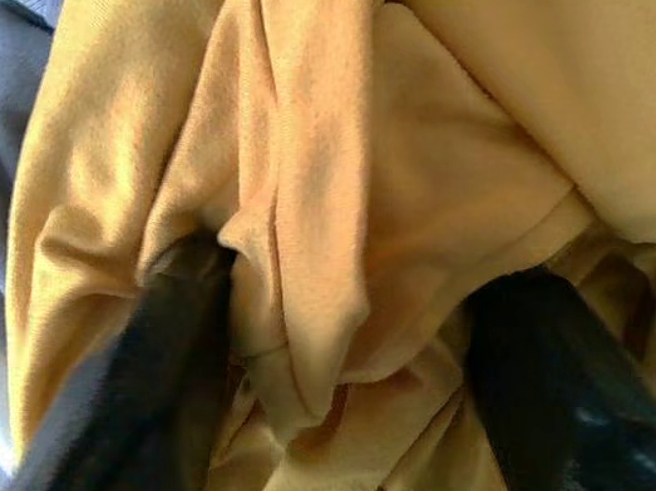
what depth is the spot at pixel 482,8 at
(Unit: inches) 2.6 inches or so.
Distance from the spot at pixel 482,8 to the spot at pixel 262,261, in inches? It comes to 1.8 inches.
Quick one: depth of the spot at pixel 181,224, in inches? About 3.3 inches from the camera.
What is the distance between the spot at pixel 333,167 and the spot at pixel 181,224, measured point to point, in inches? That's roughly 1.3 inches.
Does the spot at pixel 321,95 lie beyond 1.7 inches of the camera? Yep.
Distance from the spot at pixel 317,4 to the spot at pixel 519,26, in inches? roughly 1.0 inches
